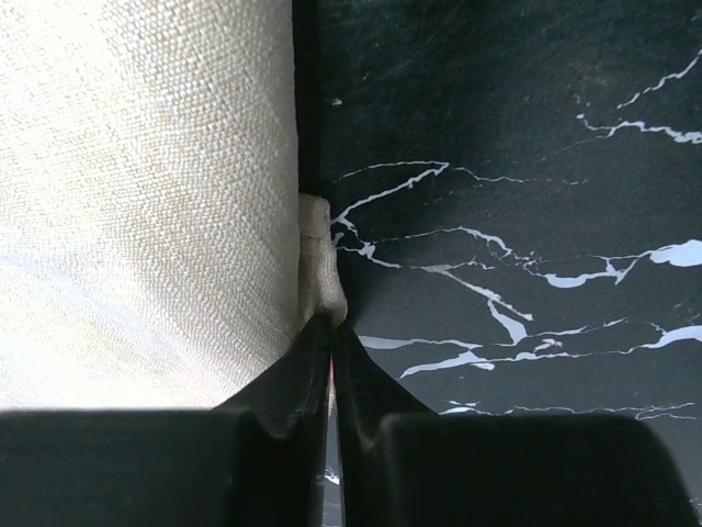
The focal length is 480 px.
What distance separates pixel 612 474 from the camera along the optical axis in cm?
3.1

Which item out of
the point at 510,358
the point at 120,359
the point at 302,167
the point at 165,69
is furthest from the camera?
the point at 120,359

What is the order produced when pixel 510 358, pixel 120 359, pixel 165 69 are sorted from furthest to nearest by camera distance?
pixel 120 359
pixel 510 358
pixel 165 69

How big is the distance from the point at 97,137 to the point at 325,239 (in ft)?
0.187

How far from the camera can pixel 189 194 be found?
109mm

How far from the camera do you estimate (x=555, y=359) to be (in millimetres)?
147

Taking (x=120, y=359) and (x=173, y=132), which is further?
(x=120, y=359)

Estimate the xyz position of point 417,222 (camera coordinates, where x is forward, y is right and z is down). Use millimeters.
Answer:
(114, 16, -10)

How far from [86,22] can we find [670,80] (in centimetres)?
10.5

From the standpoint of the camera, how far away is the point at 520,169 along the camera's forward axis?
0.329ft

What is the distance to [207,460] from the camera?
0.101ft

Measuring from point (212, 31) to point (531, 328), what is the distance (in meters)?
0.111

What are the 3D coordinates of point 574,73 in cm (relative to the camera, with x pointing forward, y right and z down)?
(8.5, 3.9, -3.4)

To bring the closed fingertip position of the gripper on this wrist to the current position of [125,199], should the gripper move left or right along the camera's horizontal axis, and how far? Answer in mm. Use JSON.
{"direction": "left", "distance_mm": 49}

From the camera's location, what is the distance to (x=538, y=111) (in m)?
0.091

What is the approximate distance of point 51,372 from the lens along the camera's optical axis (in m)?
0.201

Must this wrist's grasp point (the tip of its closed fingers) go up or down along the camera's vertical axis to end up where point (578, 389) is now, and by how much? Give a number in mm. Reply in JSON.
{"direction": "down", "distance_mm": 22}

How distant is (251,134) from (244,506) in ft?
0.244

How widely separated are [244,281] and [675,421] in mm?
153

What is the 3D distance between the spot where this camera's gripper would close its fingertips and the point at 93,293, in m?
0.078

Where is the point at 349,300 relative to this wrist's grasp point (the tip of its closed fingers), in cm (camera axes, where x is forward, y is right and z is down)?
(-1.0, 0.6, -0.8)

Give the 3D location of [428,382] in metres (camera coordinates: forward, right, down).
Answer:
(0.166, 0.027, 0.042)

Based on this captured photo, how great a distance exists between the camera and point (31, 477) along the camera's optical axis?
30 millimetres

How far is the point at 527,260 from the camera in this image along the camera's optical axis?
119 mm

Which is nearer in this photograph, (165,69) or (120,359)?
(165,69)

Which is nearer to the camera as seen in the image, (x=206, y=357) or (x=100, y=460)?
(x=100, y=460)

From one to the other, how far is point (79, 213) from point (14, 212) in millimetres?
21
